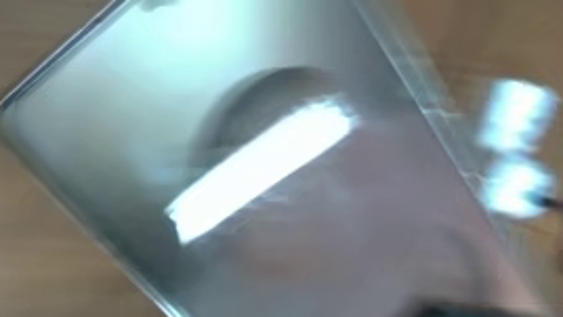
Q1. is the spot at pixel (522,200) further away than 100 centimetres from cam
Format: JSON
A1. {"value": false}

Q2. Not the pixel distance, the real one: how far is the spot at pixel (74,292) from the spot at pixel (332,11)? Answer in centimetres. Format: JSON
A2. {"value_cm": 27.5}

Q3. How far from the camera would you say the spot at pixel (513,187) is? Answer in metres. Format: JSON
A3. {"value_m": 0.555}

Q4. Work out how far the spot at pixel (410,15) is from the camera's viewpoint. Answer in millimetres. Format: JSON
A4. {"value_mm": 473}

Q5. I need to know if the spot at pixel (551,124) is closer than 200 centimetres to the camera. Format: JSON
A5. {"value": true}

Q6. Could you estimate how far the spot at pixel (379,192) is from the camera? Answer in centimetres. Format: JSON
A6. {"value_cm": 15.6}

